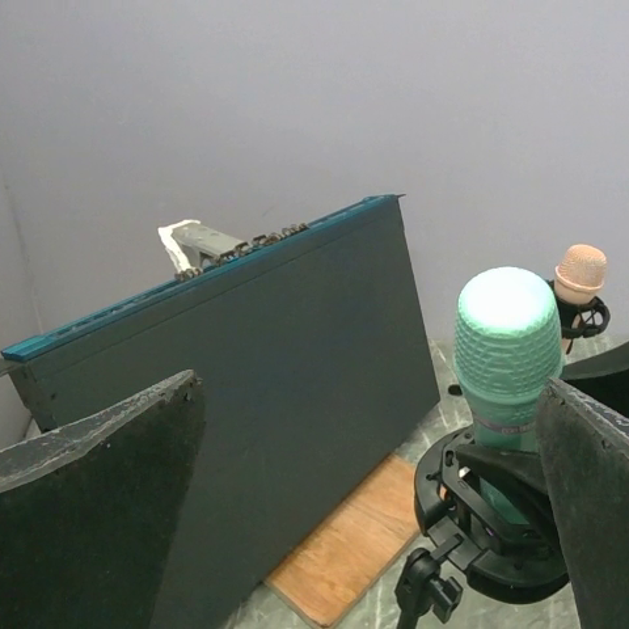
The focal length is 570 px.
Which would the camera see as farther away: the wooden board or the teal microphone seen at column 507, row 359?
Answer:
The wooden board, I'd say.
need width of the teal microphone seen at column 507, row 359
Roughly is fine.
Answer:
I'd put it at 42mm.
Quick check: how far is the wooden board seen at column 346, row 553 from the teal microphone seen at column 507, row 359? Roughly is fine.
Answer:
~465mm
